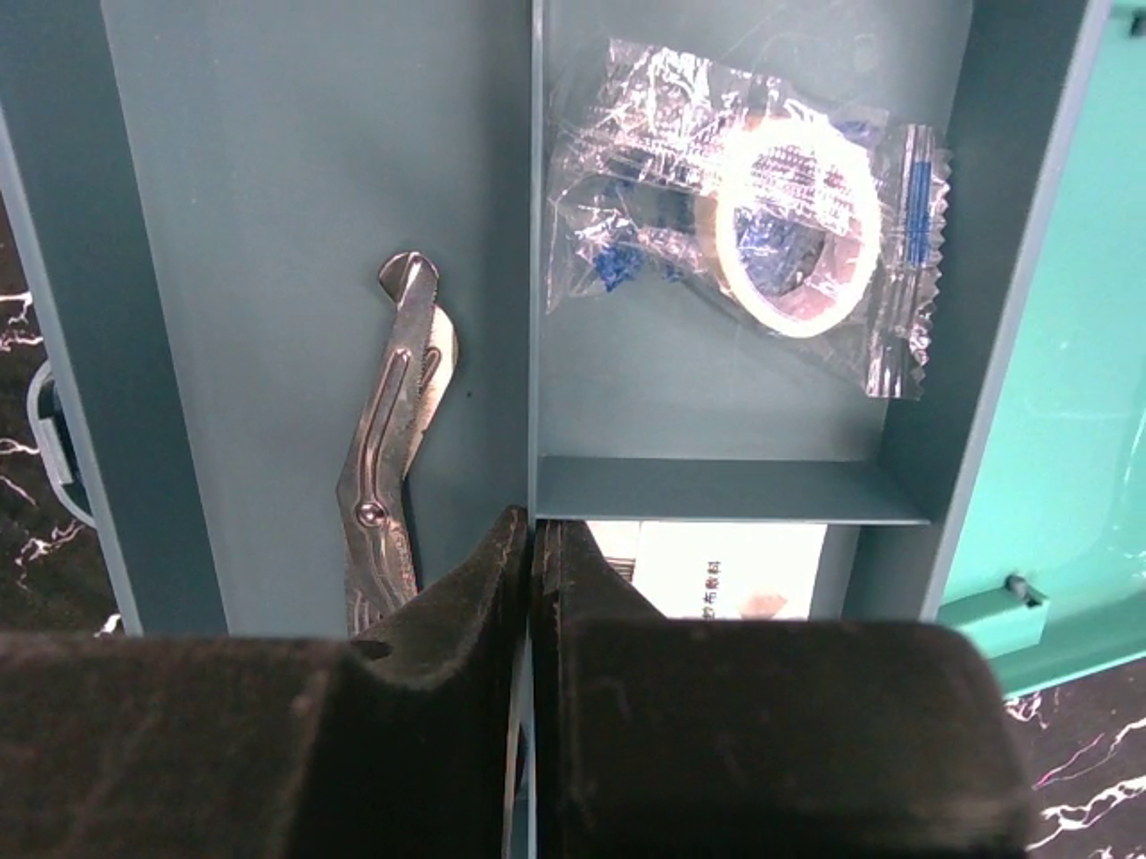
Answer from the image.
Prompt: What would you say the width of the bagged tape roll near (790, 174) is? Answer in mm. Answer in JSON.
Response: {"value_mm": 30}

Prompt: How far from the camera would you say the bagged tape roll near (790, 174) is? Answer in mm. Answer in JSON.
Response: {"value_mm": 108}

